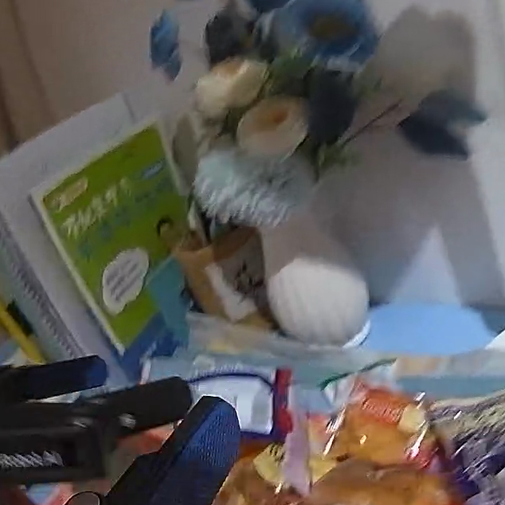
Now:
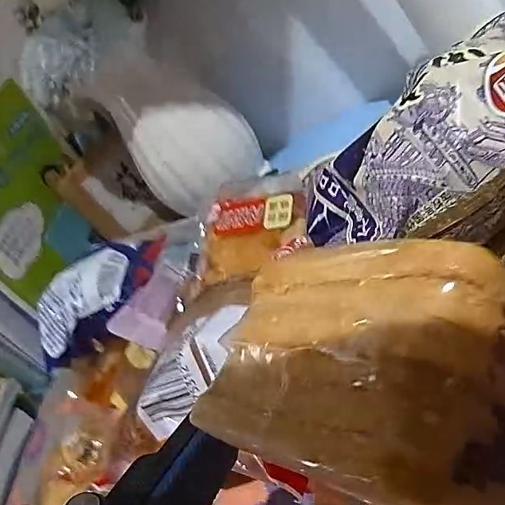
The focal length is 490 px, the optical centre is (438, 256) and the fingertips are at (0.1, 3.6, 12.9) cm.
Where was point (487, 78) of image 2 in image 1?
out of view
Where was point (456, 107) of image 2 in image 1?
out of view
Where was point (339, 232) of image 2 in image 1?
[480, 490]
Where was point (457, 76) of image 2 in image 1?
out of view
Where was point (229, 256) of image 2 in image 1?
[367, 434]
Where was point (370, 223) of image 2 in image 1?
[502, 498]
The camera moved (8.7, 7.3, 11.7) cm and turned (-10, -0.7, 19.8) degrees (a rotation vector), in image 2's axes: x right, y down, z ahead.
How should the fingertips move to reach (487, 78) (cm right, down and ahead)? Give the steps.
In image 1: out of view, so can't triangulate
Depth by eye ≈ 11.6 cm
Right of the camera ≈ 1.2 cm
Down from the camera ≈ -4.4 cm
From the fingertips = (right, down, depth) - fingertips = (1.2, -4.4, 11.6) - (0.1, 3.6, 12.9) = (1.1, -8.0, -1.3) cm
Between the fingers? no
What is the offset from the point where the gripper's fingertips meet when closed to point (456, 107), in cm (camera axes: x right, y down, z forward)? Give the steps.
In image 1: out of view, so can't triangulate
Depth by eye ≈ 11.8 cm
Right of the camera = (x - centre x) * depth / focal length = (456 - 438) * 11.8 / 490 = 0.4 cm
Down from the camera = (y - centre y) * depth / focal length = (107 - 256) * 11.8 / 490 = -3.6 cm
From the fingertips = (right, down, depth) - fingertips = (0.4, -3.6, 11.8) - (0.1, 3.6, 12.9) = (0.3, -7.2, -1.1) cm
Between the fingers? no
